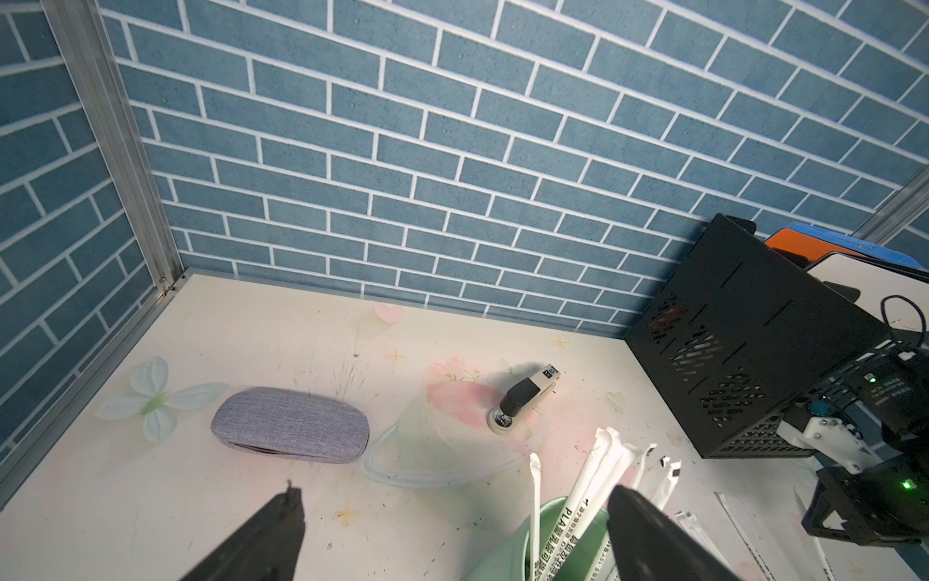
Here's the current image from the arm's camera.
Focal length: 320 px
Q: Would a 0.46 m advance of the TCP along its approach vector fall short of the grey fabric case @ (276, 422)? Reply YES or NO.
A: NO
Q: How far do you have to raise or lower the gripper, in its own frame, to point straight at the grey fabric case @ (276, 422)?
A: down 0.172 m
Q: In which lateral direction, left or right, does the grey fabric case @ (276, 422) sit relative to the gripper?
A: left
